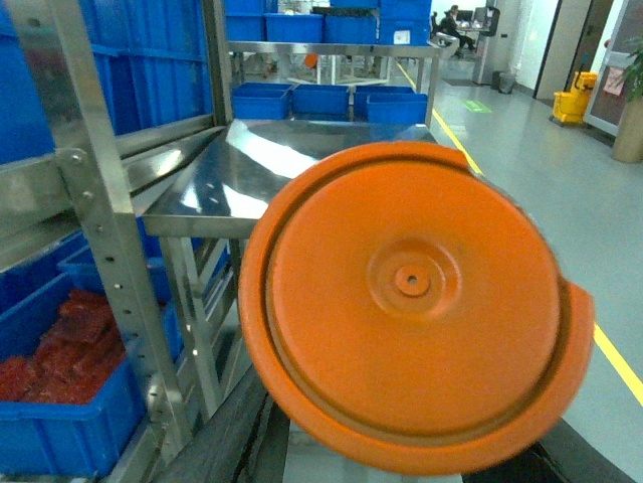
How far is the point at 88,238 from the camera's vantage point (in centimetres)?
55.1

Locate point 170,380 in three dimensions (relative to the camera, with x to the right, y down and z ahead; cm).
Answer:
(-29.3, 24.2, 75.2)

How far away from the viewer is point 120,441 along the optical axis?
72.7 cm

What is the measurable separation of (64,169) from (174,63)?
54.3cm

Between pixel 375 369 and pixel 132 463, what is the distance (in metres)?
0.821

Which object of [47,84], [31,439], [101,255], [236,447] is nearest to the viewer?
[236,447]

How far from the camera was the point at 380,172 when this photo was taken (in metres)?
0.065

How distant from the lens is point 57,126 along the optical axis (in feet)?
1.539

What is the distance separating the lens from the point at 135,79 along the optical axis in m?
0.812

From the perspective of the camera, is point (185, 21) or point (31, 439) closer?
point (31, 439)

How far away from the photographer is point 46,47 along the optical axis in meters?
0.427

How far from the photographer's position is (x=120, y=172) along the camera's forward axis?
54.1 centimetres

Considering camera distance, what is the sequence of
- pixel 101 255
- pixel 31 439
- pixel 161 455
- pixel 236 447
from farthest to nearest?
pixel 161 455 > pixel 31 439 > pixel 101 255 > pixel 236 447

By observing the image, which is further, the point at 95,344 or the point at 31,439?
the point at 95,344

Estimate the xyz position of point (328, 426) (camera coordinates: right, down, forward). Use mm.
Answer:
(0, 28, 64)

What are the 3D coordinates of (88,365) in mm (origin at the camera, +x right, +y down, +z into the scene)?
(-504, 243, 853)

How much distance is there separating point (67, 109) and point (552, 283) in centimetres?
53.9

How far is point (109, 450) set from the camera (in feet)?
2.284

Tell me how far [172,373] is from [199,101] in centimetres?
71.5

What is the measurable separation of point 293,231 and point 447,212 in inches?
0.98

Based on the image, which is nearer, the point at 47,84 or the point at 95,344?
the point at 47,84

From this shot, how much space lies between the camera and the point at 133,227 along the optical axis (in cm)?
58.1

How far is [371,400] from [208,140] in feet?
3.316
